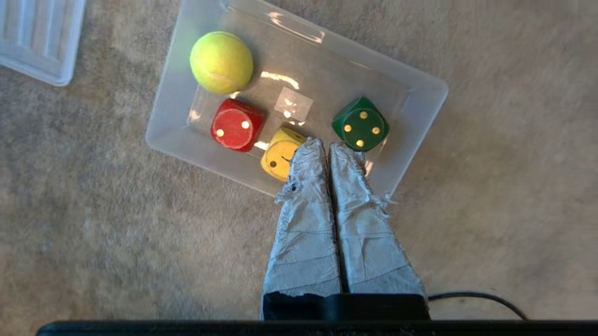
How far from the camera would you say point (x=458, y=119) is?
0.367 meters.

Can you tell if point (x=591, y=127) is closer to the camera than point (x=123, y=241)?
Yes.

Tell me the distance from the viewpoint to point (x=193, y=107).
0.379 meters.

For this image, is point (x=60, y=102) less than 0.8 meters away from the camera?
Yes.

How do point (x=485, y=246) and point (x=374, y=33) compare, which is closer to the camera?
Point (x=374, y=33).

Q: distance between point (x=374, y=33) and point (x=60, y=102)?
0.408 meters.

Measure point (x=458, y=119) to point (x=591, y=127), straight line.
0.164 meters.

